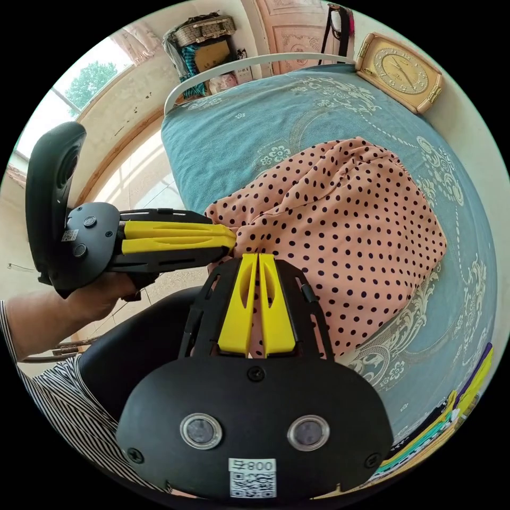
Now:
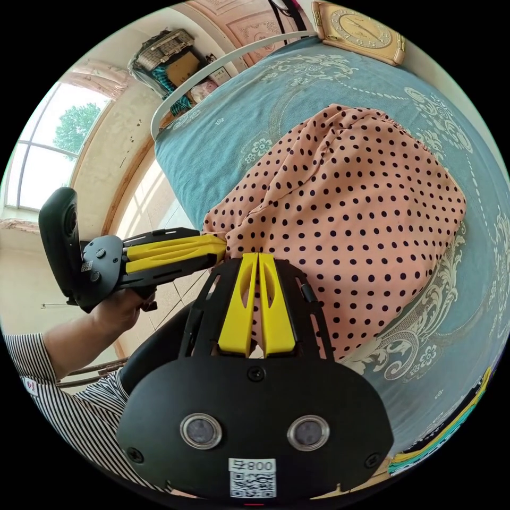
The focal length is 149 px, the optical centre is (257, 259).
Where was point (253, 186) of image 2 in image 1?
[270, 187]
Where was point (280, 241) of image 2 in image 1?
[286, 247]
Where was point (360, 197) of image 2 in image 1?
[363, 224]
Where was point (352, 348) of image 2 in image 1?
[337, 355]
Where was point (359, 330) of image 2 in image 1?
[345, 339]
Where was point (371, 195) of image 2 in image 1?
[371, 224]
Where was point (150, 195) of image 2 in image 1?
[136, 172]
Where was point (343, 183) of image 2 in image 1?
[352, 208]
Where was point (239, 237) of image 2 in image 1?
[251, 236]
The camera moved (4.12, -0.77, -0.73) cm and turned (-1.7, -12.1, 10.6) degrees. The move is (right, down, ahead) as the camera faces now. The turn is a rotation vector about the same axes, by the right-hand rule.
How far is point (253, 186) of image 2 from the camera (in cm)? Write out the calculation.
In image 1: (270, 187)
Lens distortion: small
Without the rotation = (270, 187) rotated by (1.7, 12.1, -10.6) degrees = (288, 175)
Shift in x = 288 - 253 = 35 px
Pixels from centre = 288 - 257 = 31 px
Depth = (focal length · move right - pixels from centre · move ahead) / shift = (149 · 4.12 - 31 · (-0.73)) / 35 = (613.88 - (-22.63)) / 35 = 636.51 / 35 = 18.2 cm
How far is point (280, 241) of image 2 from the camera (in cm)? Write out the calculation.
In image 1: (286, 247)
Lens distortion: small
Without the rotation = (286, 247) rotated by (1.7, 12.1, -10.6) degrees = (317, 233)
Shift in x = 317 - 280 = 37 px
Pixels from centre = 317 - 257 = 60 px
Depth = (focal length · move right - pixels from centre · move ahead) / shift = (149 · 4.12 - 60 · (-0.73)) / 37 = (613.88 - (-43.8)) / 37 = 657.68 / 37 = 17.8 cm
